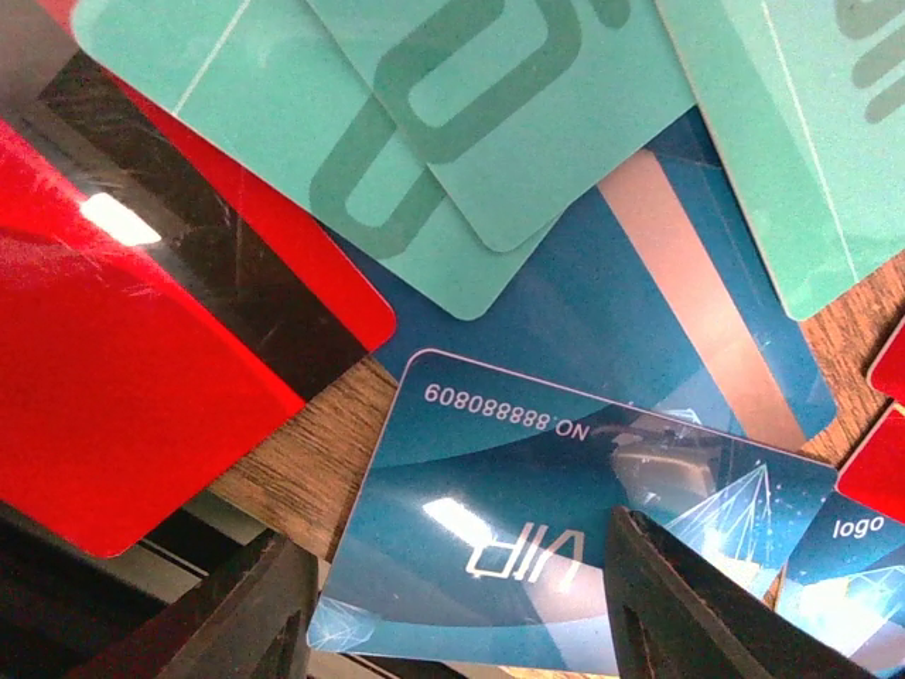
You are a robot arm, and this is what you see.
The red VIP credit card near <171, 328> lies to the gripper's left.
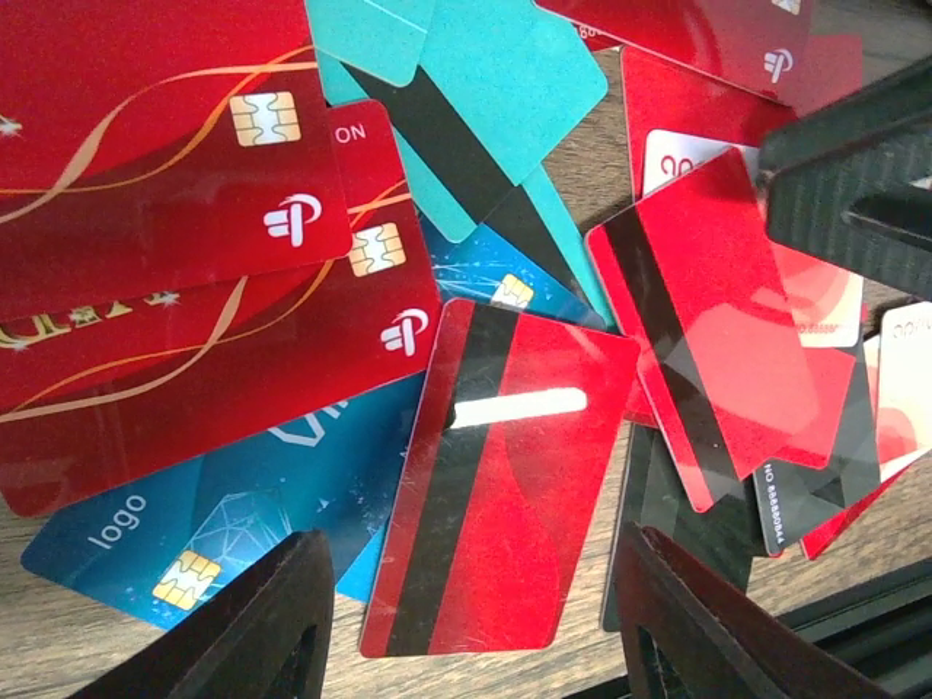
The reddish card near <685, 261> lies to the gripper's right.
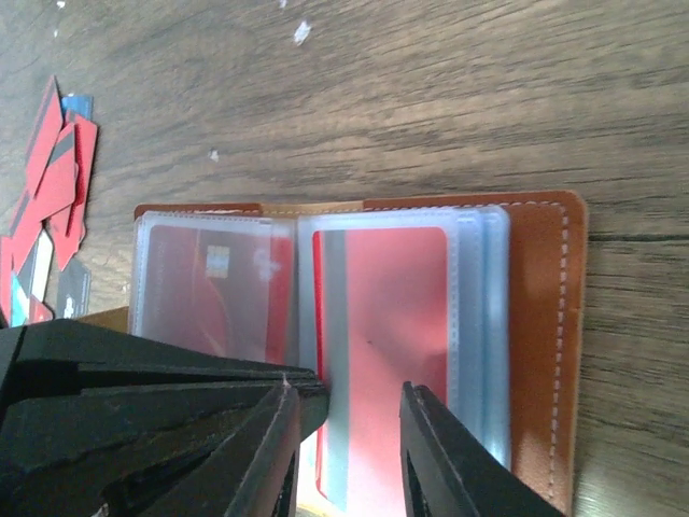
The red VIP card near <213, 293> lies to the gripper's left.
